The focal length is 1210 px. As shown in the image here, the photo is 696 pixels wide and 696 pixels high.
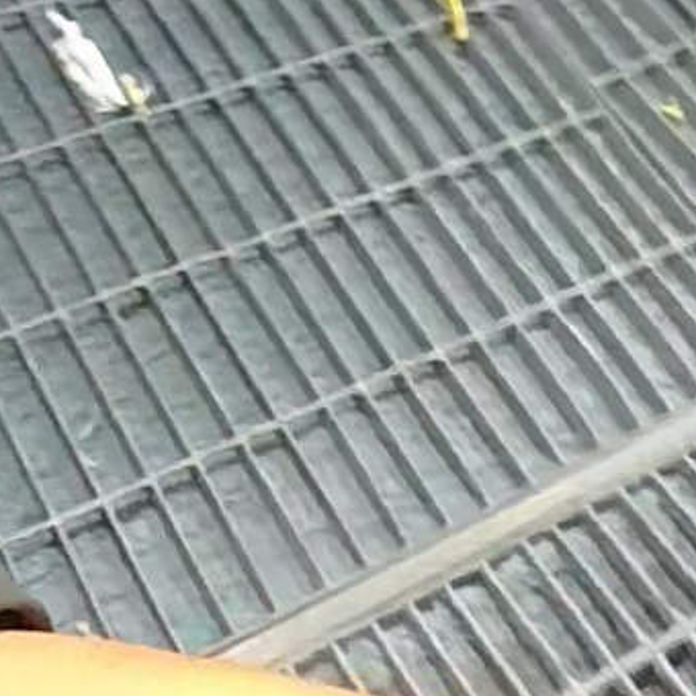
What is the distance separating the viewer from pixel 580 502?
108.2 centimetres

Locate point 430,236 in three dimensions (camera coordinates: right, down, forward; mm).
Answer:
(86, -117, 1267)

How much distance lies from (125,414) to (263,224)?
287 mm

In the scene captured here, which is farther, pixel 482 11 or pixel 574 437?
pixel 482 11

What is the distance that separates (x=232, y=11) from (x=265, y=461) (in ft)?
1.913

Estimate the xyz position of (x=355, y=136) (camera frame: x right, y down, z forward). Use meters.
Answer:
(0.008, -0.228, 1.299)

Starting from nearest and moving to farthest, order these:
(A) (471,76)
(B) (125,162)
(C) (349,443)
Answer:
1. (C) (349,443)
2. (B) (125,162)
3. (A) (471,76)

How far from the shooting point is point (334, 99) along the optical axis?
4.296 feet

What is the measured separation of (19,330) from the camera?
1.087 metres

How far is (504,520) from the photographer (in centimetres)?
106.2

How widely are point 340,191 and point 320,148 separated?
0.176ft

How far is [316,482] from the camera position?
3.529 feet

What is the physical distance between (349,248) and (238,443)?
25.9cm

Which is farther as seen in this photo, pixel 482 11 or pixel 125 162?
pixel 482 11

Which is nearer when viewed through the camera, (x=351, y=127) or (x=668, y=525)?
(x=668, y=525)

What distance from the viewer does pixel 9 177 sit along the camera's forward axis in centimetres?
116.3

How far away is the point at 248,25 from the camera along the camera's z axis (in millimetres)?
1386

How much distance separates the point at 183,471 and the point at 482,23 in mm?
680

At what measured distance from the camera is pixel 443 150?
4.213 ft

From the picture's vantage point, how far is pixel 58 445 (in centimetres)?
105.8

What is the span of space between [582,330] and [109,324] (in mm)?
462

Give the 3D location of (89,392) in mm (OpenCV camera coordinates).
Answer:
(-231, 39, 1074)

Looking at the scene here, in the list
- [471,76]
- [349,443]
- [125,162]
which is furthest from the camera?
[471,76]
